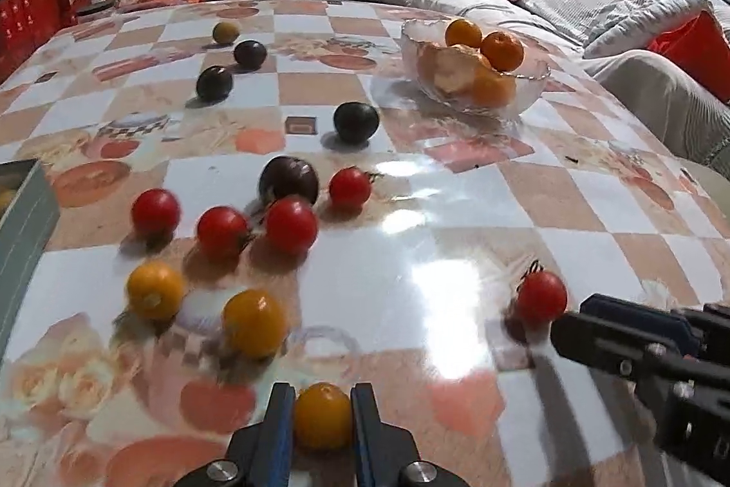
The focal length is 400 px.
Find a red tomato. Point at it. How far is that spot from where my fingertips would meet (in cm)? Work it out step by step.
Where the fingertips would meet: at (322, 397), depth ≈ 13.1 cm
Red tomato: at (292, 227), depth ≈ 15.4 cm
Ahead = object depth − fingertip depth = 15.4 − 13.1 = 2.3 cm
Right of the fingertips ≈ -1.2 cm
Down from the fingertips ≈ -6.1 cm
Straight-line distance = √(ahead² + right² + down²) = √(2.3² + (-1.2)² + (-6.1)²) = 6.6 cm
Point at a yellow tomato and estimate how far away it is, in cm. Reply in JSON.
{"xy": [156, 290], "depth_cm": 13.0}
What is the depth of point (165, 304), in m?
0.133
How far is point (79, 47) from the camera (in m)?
0.339
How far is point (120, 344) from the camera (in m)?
0.134
